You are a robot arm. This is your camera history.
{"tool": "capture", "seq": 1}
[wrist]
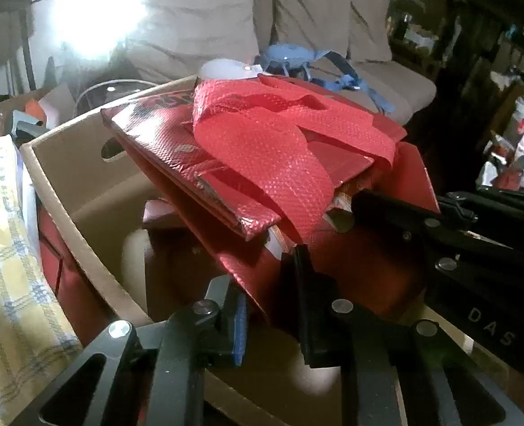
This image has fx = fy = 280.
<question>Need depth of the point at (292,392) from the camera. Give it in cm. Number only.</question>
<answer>20</answer>
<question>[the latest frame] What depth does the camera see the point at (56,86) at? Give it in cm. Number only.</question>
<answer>54</answer>
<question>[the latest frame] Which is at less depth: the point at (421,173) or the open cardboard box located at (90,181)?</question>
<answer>point at (421,173)</answer>
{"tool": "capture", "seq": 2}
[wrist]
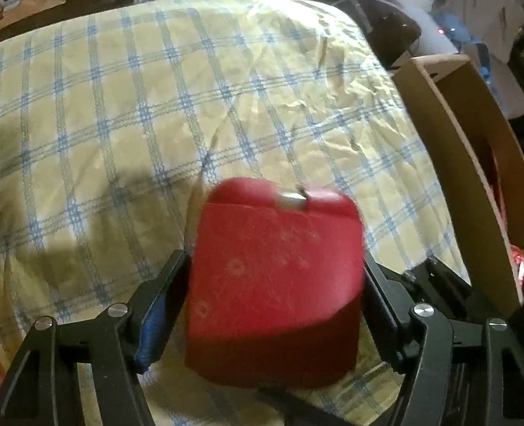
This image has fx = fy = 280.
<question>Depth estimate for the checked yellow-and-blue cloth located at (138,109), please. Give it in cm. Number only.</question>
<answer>16</answer>
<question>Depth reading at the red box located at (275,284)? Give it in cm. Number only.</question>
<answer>9</answer>
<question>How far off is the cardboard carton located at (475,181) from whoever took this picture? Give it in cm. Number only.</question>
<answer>23</answer>
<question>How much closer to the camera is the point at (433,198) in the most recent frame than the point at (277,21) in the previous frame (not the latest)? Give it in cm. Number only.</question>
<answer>71</answer>
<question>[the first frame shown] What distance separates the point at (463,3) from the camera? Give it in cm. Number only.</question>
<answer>203</answer>
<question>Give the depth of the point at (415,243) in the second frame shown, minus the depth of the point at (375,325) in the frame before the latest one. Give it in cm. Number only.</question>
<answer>14</answer>
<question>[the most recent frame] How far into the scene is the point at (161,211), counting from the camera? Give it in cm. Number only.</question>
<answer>15</answer>
